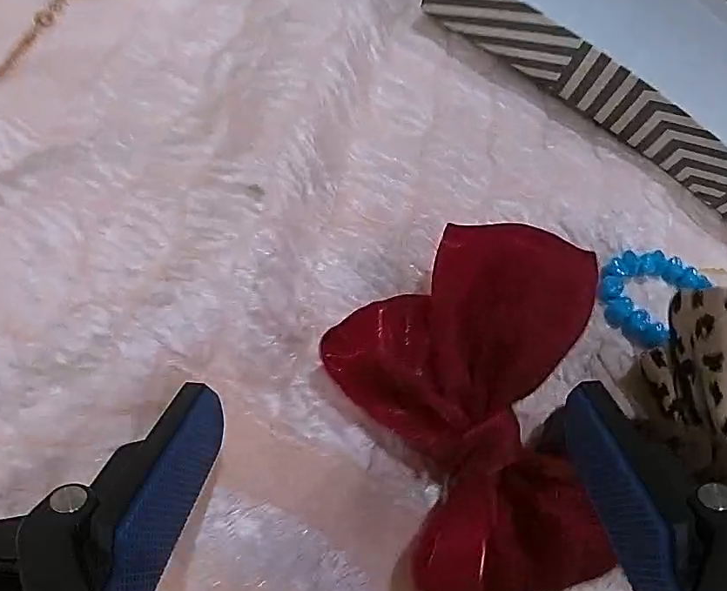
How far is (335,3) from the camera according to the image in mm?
209

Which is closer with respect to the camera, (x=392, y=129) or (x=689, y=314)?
(x=689, y=314)

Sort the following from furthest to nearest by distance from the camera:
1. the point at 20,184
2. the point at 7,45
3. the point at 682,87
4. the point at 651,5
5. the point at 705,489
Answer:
the point at 651,5, the point at 682,87, the point at 7,45, the point at 20,184, the point at 705,489

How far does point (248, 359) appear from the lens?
0.148m

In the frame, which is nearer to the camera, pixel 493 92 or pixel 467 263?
pixel 467 263

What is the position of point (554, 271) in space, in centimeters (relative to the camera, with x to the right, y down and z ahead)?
(5.0, -0.6, 13.5)

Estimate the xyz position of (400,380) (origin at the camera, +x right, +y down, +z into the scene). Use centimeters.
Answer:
(0.9, 2.2, 13.7)

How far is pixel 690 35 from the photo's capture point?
29.6 cm

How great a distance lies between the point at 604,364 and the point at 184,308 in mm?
143

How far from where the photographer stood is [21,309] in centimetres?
13.5

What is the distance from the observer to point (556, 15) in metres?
0.261

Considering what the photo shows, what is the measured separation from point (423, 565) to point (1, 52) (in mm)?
259

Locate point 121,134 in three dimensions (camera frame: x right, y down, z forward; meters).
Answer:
(-0.090, -0.057, 0.177)

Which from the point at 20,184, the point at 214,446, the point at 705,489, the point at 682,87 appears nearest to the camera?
the point at 705,489

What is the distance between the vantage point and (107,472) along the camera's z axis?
0.268 feet

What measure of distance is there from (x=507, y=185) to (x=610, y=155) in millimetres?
67

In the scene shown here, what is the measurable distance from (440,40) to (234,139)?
121 millimetres

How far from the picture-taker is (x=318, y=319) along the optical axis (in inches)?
6.24

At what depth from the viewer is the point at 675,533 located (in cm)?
6.4

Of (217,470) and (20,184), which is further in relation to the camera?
(20,184)

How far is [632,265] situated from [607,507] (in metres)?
0.138

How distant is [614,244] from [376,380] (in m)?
0.127

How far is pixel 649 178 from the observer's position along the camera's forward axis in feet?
0.733
